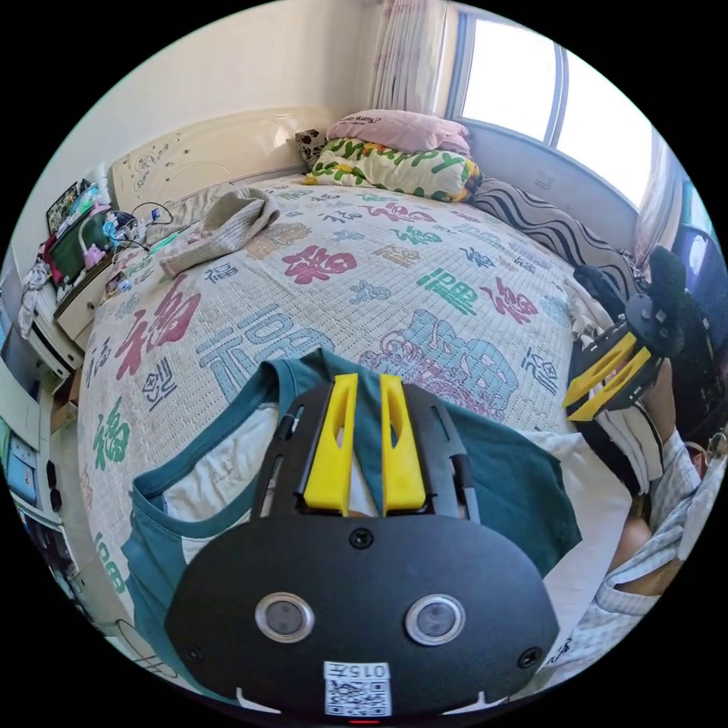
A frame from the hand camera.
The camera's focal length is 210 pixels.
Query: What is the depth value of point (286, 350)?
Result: Looks like 22.9 centimeters.
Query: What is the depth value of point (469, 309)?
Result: Looks like 29.4 centimeters.
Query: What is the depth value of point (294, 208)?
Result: Looks like 53.4 centimeters.
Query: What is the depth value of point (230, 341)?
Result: Looks like 22.8 centimeters.
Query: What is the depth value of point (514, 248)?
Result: Looks like 50.9 centimeters.
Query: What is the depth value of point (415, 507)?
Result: Looks like 5.9 centimeters.
